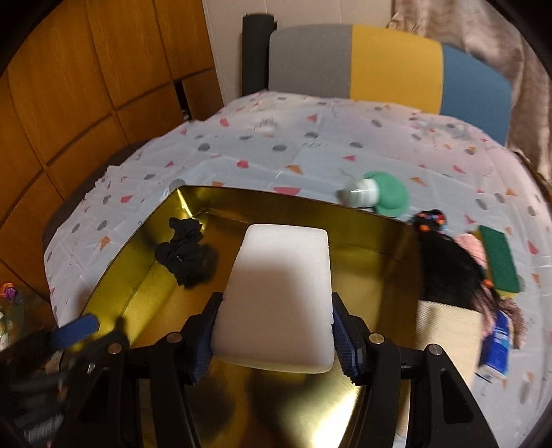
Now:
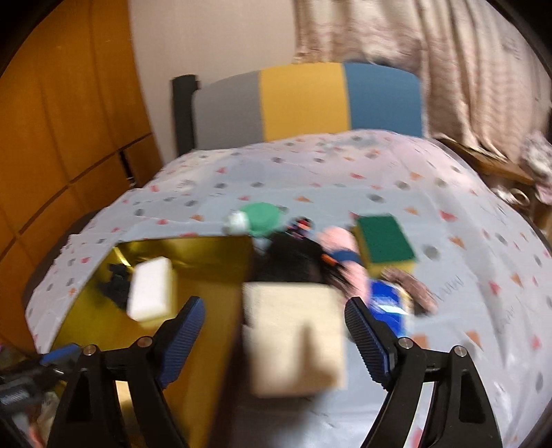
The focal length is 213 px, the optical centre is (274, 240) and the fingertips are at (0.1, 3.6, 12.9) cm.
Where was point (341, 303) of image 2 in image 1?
[481, 332]
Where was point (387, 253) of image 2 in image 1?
[506, 279]
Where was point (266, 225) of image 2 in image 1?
[395, 203]
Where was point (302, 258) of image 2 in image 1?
[468, 275]
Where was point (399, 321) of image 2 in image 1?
[506, 354]
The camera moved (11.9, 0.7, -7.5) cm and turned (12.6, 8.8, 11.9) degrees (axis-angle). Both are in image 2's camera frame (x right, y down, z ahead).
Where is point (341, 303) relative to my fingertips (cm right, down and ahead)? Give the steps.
In image 1: (481, 332)
Lens distortion: too large to triangulate
Depth by eye ~ 18.9 cm
Right of the camera ~ 6.3 cm
Down from the camera ~ 6.0 cm
From the fingertips = (right, down, depth) - fingertips = (6.3, 6.0, 18.9) - (0.1, 3.6, 12.9) = (6.2, 2.4, 6.0) cm
If I closed now, would that point be between the fingertips? no
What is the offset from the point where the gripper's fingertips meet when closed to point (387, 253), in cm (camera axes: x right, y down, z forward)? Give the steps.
In image 1: (506, 279)
Lens distortion: too large to triangulate
Depth by eye ~ 24.6 cm
Right of the camera ~ 14.6 cm
Down from the camera ~ 1.6 cm
From the fingertips = (right, down, depth) - fingertips = (14.6, 1.6, 24.6) - (0.1, 3.6, 12.9) = (14.5, -2.0, 11.7) cm
If I closed now, would that point be between the fingertips? no
